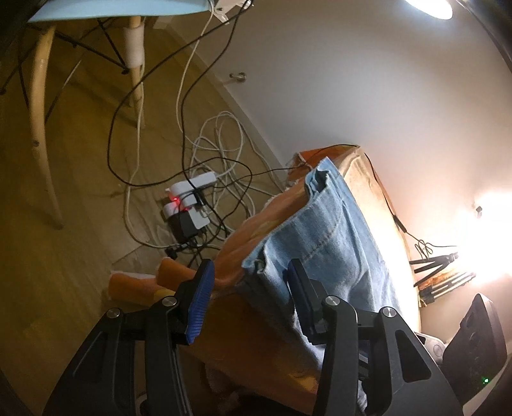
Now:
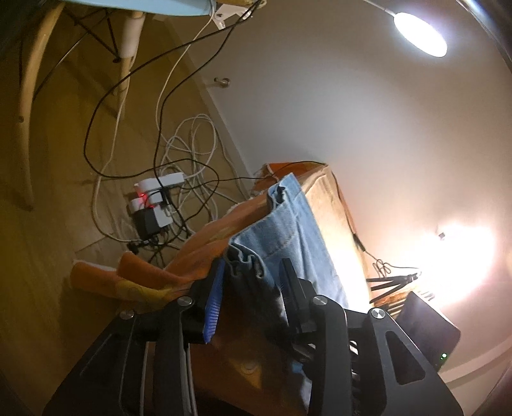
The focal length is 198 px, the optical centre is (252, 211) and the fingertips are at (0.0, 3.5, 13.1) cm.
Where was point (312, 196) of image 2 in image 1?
[350, 180]
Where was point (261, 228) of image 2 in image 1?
[308, 217]
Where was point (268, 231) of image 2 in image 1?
[315, 219]
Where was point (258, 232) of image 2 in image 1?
[304, 221]
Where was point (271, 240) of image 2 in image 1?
[319, 229]
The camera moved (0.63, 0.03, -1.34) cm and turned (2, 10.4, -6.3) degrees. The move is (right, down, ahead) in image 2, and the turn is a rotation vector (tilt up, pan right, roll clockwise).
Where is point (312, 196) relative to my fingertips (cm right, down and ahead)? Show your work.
Match in image 1: (350, 180)
Lens distortion: too large to triangulate
Depth by eye ≈ 34.7 cm
Right of the camera ≈ 10.9 cm
Down from the camera ≈ -2.7 cm
Offset = (right, down, depth) - fingertips = (10.9, -2.7, 34.7) - (0.0, 3.5, 13.1) = (10.9, -6.2, 21.6) cm
Would closing now pinch that exact spot? no
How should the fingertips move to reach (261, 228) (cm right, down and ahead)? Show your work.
Match in image 1: (308, 217)
Lens distortion: small
With the camera's turn undone = (308, 217) rotated by (-2, -10.4, 6.3) degrees = (270, 228)
Shift in x = 270 - 261 = 9 px, too small to triangulate
Depth by eye ≈ 14.6 cm
Right of the camera = (x - centre x) * depth / focal length = (261 - 252) * 14.6 / 198 = 0.7 cm
Down from the camera = (y - centre y) * depth / focal length = (228 - 211) * 14.6 / 198 = 1.3 cm
Offset = (right, down, depth) - fingertips = (0.7, 1.3, 14.6) - (0.0, 3.5, 13.1) = (0.7, -2.2, 1.5) cm
Would closing now pinch that exact spot? no
